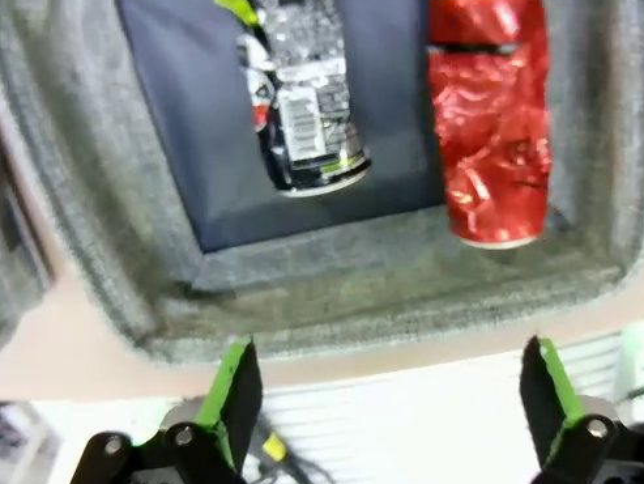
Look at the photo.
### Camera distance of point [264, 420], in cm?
Close to 60.8 centimeters.

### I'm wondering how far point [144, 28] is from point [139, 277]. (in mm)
Around 138 millimeters, point to point.

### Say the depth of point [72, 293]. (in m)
0.326 meters from the camera.

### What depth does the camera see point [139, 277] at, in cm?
26.4 centimeters, roughly.

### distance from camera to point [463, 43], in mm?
About 187 millimeters.

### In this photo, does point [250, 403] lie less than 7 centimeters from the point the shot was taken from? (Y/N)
N

